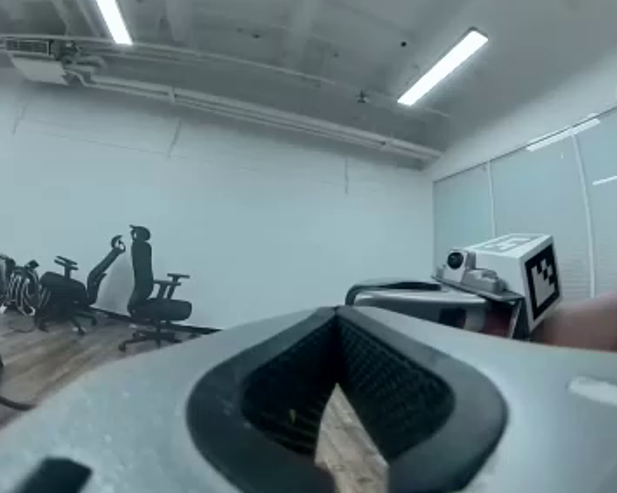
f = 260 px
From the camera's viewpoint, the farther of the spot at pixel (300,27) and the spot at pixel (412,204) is the spot at pixel (412,204).
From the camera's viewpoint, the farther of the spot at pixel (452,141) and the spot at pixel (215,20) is the spot at pixel (452,141).
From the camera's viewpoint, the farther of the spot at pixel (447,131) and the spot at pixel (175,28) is the spot at pixel (447,131).
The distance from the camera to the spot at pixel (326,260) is 354 centimetres.
